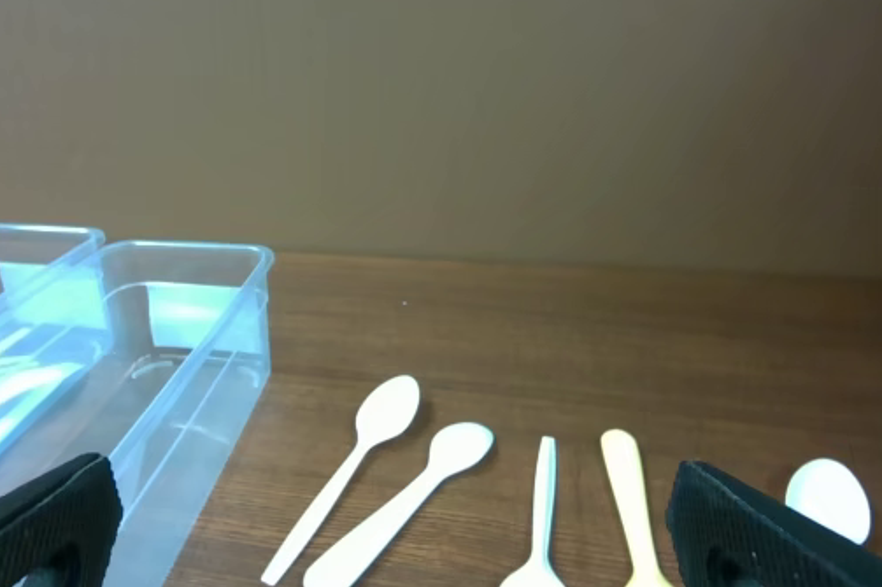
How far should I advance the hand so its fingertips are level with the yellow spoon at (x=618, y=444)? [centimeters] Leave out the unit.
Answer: 21.7
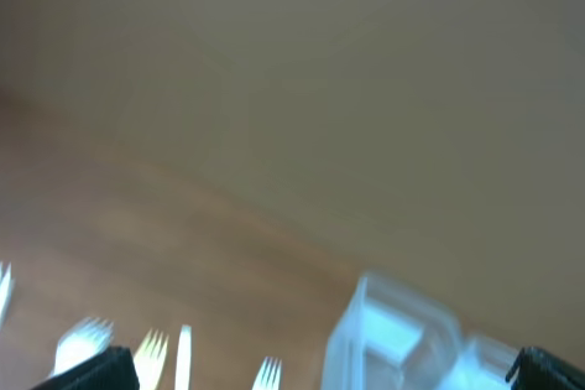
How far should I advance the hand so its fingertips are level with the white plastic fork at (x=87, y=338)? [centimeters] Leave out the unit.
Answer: 18.9
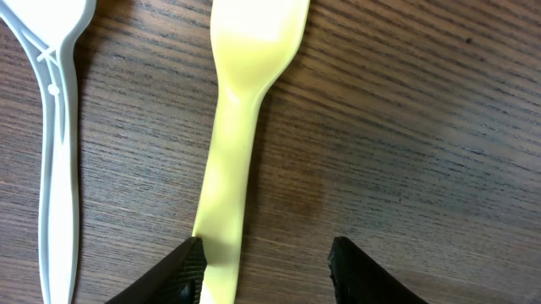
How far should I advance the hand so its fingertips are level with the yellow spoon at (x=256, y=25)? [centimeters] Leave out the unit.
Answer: 1.2
